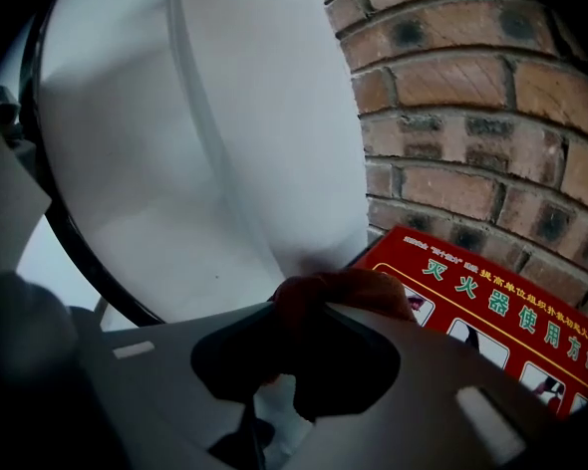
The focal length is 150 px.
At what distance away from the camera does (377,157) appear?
17.8 centimetres

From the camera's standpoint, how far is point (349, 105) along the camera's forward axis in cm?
14.9

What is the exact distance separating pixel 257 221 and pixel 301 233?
58 millimetres

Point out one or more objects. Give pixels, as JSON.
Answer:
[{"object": "red fire extinguisher box", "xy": [491, 321]}, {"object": "reddish-brown cloth", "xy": [345, 288]}]

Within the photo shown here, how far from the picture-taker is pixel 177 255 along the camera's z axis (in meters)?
0.283

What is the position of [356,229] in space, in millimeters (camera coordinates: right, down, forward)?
(107, -9, 247)

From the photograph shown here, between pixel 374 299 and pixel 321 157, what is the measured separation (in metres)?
0.151

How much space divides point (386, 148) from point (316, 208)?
0.406 ft

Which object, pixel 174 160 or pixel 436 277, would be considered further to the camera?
pixel 174 160

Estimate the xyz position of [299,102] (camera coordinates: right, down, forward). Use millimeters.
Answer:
(4, -133, 119)

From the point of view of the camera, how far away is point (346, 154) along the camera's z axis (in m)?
0.176

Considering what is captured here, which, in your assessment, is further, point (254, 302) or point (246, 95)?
point (254, 302)

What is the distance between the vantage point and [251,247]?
369 millimetres

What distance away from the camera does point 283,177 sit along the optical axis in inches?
5.63

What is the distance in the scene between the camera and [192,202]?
10.47 inches

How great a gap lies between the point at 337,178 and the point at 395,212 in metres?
0.107

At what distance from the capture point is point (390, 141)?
0.490 ft

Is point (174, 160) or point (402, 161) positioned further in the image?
point (174, 160)
